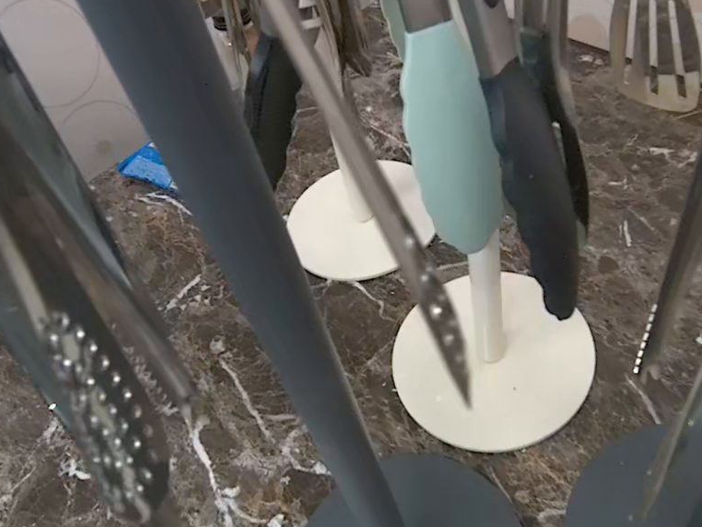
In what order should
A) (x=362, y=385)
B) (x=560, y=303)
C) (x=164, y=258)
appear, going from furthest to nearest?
1. (x=164, y=258)
2. (x=362, y=385)
3. (x=560, y=303)

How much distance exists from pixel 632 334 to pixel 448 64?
27.1 cm

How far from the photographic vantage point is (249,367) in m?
0.463

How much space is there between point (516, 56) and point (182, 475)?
0.340m

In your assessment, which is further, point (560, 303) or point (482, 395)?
point (482, 395)

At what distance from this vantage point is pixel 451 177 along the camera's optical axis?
9.25 inches

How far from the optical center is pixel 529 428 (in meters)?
0.371

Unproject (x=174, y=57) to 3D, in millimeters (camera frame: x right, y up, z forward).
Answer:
(-31, 34, 115)

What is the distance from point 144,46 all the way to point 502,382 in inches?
13.21

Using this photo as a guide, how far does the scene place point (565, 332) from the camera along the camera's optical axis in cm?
41.0

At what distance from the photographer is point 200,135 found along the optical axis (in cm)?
12.6

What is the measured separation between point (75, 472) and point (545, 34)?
40.9cm

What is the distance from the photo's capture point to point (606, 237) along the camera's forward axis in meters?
0.463

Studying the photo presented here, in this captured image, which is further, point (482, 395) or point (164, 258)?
point (164, 258)

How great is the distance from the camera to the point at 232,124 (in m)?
0.128

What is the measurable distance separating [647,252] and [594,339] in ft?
0.297

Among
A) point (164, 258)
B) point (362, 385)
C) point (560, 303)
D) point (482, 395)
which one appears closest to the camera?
point (560, 303)

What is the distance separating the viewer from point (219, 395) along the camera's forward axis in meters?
0.453

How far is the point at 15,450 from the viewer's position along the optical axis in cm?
46.5

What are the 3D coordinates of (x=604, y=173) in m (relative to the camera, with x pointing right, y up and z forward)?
(0.220, 0.072, 0.509)

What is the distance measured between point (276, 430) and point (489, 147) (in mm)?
264

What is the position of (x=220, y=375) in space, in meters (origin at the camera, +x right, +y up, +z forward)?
(-0.095, -0.079, 0.464)
